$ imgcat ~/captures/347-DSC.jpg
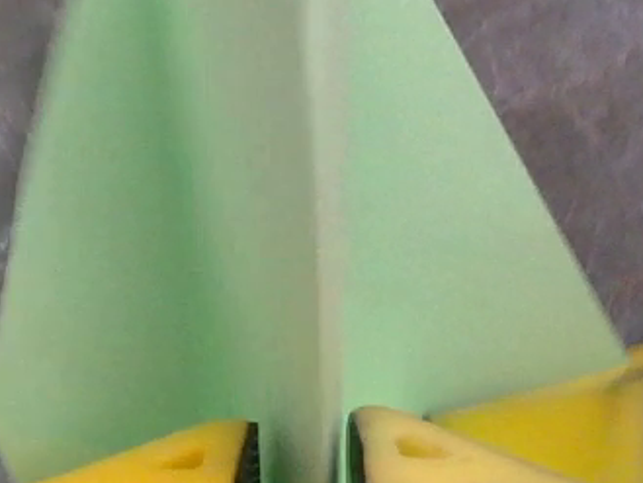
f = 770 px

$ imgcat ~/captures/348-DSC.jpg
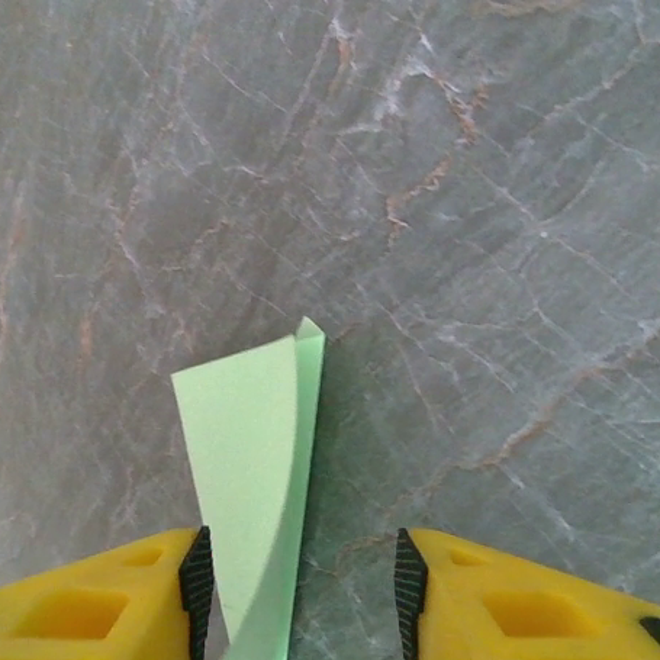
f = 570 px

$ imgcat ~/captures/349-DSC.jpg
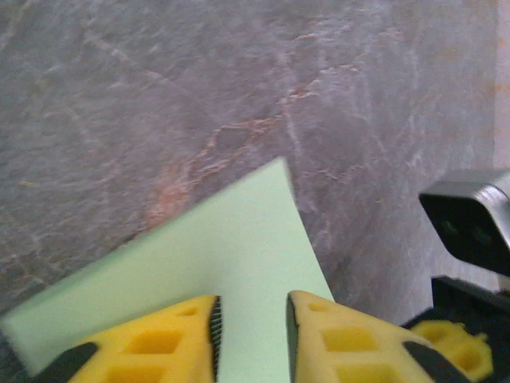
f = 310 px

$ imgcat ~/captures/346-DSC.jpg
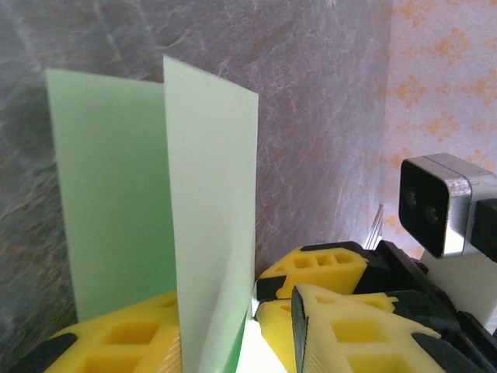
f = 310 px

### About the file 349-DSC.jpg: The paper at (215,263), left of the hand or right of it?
left

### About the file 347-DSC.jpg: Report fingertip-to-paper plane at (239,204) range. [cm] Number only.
6.3

